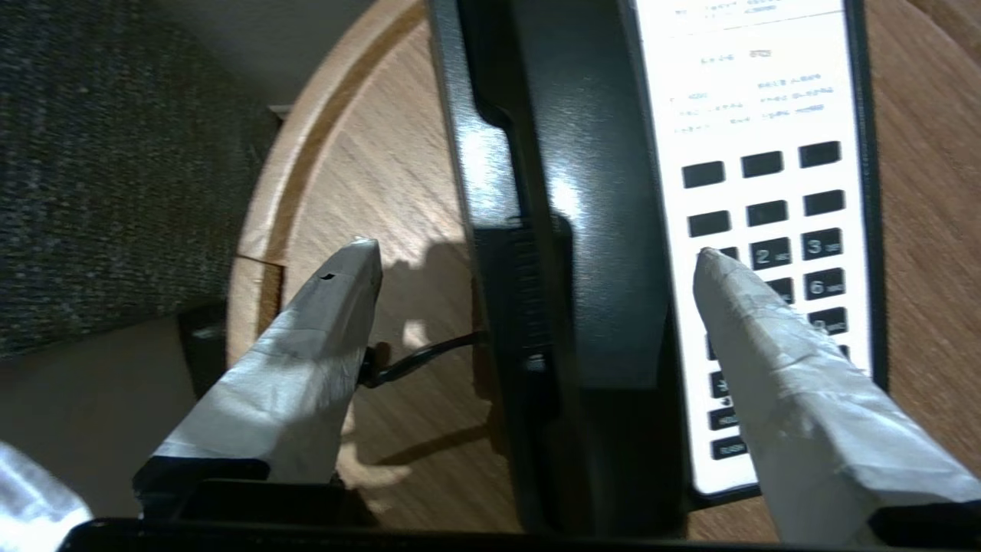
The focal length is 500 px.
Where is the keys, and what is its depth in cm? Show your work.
Location: (824, 246)
Opposite edges: (803, 247), (840, 241)
Size in pixels = √((840 - 803)² + (247 - 241)²) = 37 px
Physical size ≈ 1.4 cm
Depth = focal length · physical size / size in pixels = 500 · 1.4 / 37 = 18.9 cm
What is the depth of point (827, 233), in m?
0.176
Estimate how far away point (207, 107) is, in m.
0.460
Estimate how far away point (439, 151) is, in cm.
22.0
